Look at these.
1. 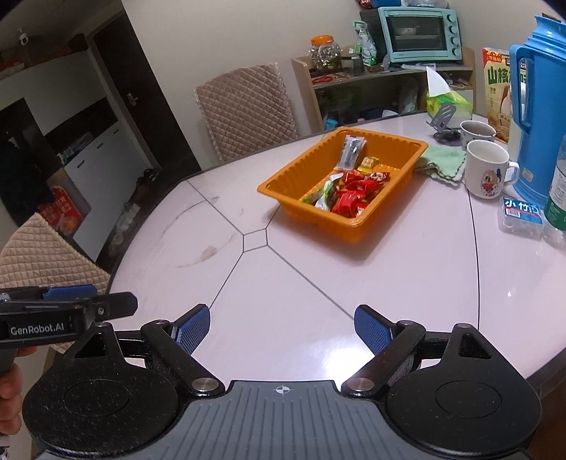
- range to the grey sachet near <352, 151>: 51.8 centimetres.
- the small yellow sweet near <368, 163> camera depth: 51.4 centimetres.
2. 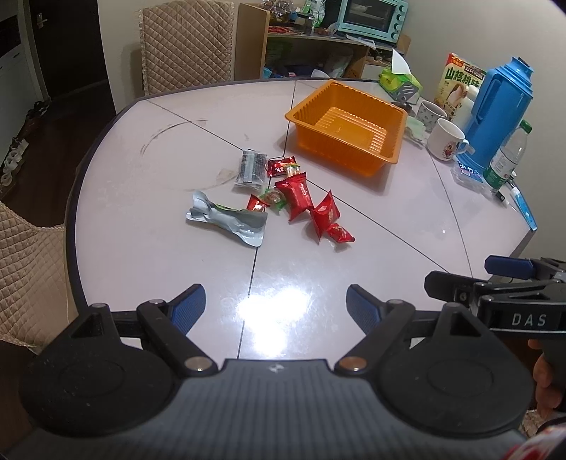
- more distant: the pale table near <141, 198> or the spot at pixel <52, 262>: The spot at pixel <52, 262>.
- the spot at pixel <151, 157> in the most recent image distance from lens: 44.3 centimetres.
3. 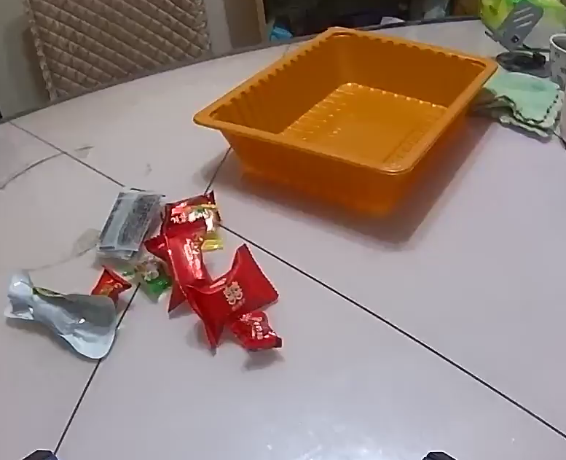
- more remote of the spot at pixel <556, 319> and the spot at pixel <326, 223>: The spot at pixel <326, 223>.
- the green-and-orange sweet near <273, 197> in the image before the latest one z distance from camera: 39.4 centimetres.
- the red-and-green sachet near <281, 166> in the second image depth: 44.0 centimetres.
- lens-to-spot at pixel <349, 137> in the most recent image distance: 57.4 centimetres.
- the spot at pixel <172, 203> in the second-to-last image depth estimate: 38.7 centimetres.
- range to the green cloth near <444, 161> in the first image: 43.5 centimetres.
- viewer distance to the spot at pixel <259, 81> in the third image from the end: 107.7 centimetres.
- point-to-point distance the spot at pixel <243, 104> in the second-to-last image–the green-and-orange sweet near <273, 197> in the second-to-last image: 31.8 centimetres.
